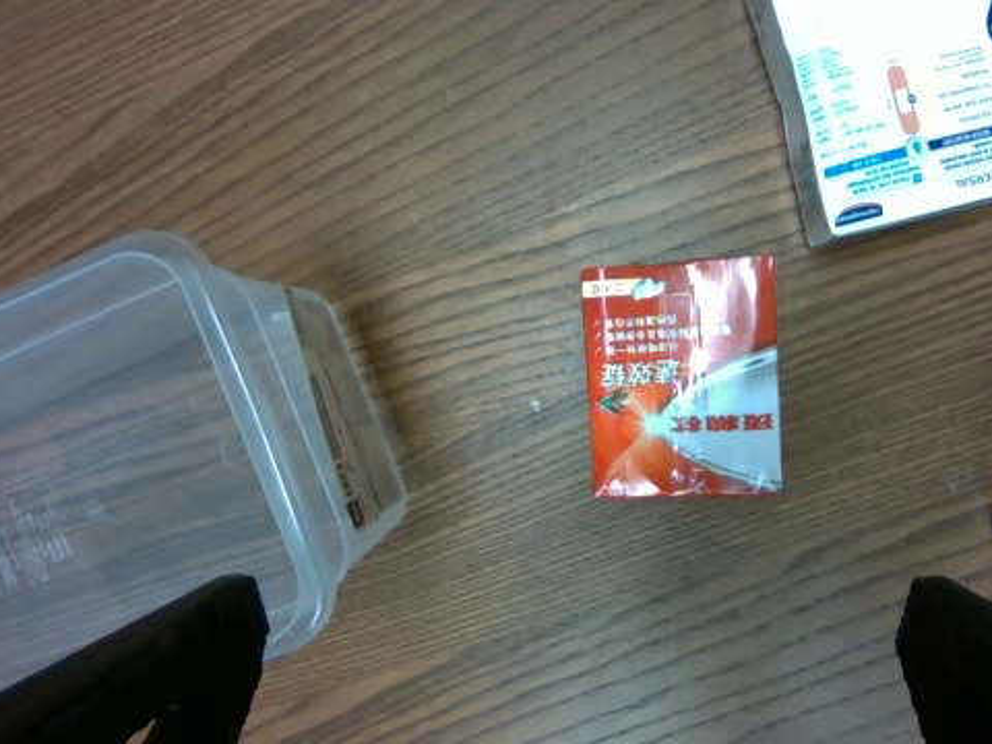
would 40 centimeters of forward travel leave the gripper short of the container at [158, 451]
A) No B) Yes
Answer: A
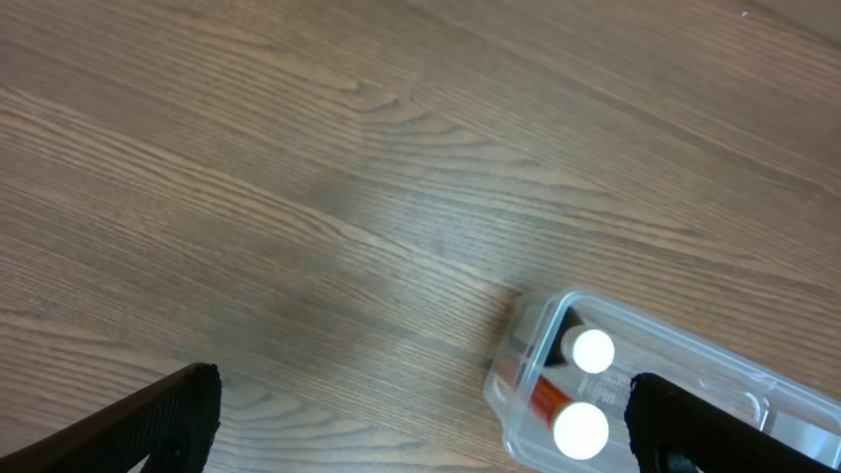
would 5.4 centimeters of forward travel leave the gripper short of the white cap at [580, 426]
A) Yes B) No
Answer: A
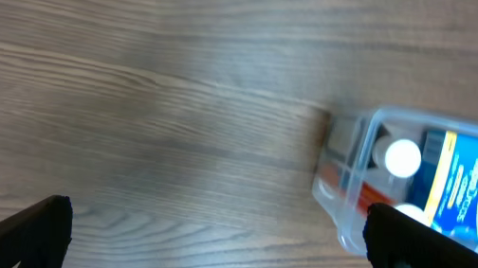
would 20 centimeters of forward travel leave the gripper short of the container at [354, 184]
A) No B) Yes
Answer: A
